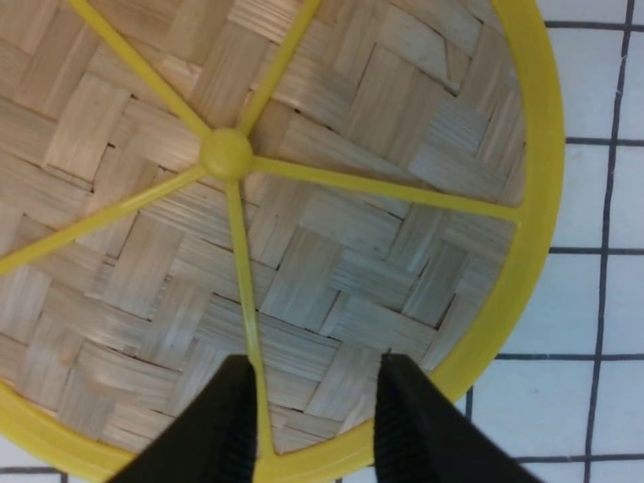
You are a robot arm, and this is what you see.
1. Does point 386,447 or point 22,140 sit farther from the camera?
Point 22,140.
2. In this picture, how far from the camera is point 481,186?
~19 centimeters.
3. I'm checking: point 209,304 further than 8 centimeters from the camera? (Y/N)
Y.
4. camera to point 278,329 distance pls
~18 centimeters.
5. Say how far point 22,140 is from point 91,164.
~2 centimeters.
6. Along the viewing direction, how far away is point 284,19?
~17 centimeters.
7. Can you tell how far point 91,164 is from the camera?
~17 centimeters.
